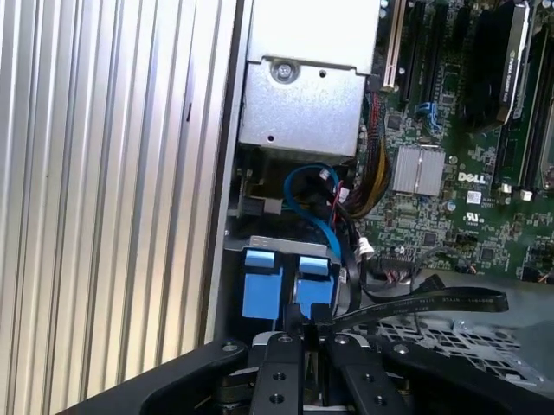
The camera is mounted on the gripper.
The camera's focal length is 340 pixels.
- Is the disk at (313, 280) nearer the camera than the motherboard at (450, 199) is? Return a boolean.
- True
